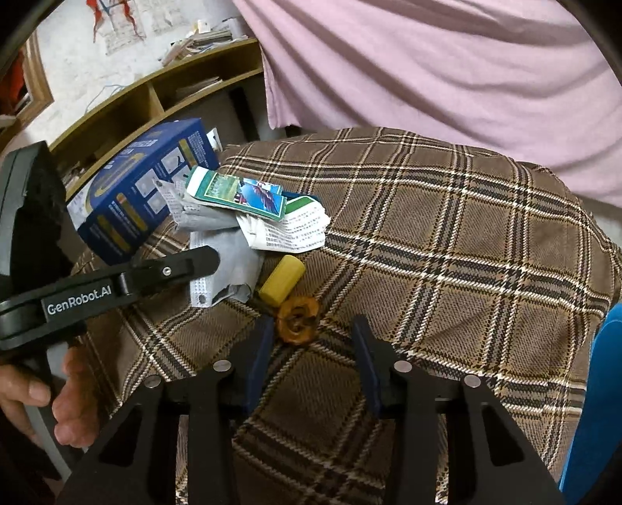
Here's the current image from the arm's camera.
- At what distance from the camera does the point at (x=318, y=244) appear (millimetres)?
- 159 mm
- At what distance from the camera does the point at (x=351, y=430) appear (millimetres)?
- 79 mm
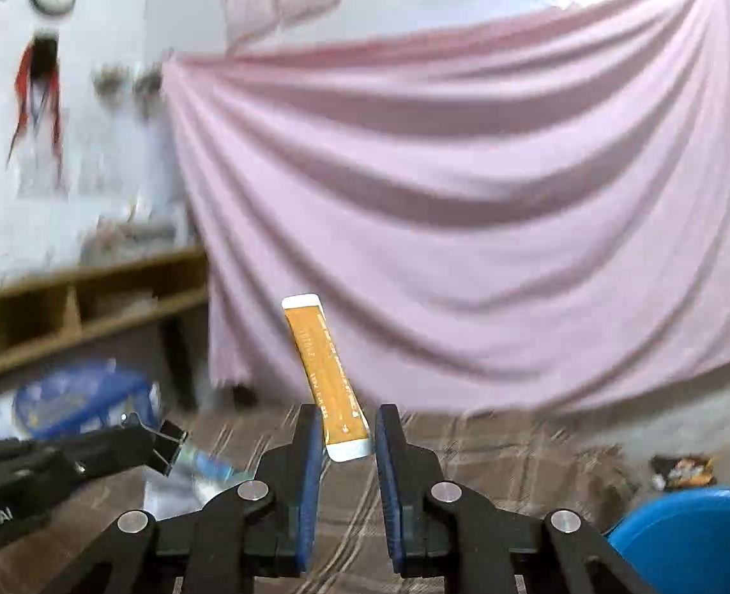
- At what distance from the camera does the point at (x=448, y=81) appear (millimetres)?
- 809 mm
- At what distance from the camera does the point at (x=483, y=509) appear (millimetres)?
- 70 mm
